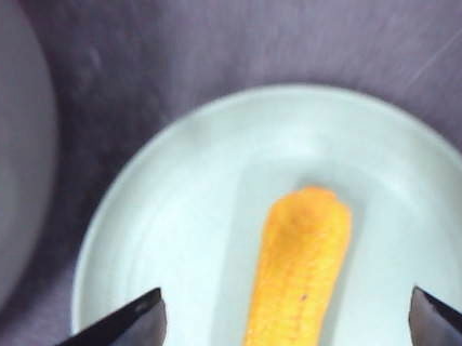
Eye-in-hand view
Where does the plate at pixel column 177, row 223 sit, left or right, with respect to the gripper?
Going by the photo, left.

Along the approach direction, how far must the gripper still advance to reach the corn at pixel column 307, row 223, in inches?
3.0 inches from the fingertips.

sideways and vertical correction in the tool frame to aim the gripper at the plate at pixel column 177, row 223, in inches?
Move 2.2 inches left and 1.0 inches down.

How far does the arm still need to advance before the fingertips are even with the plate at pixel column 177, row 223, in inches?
I'd say 4.4 inches.

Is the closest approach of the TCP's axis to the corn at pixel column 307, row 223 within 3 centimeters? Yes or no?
yes

